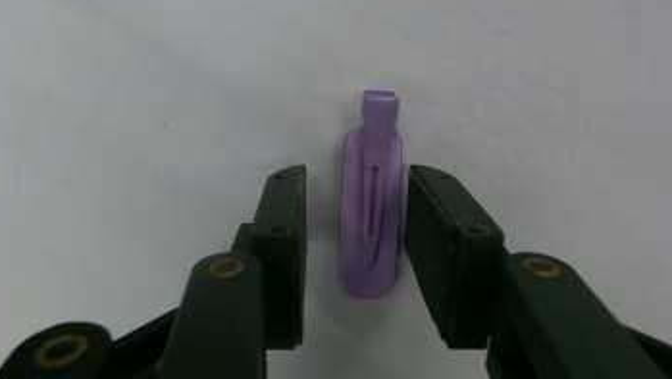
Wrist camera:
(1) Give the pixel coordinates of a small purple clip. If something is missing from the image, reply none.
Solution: (370, 208)
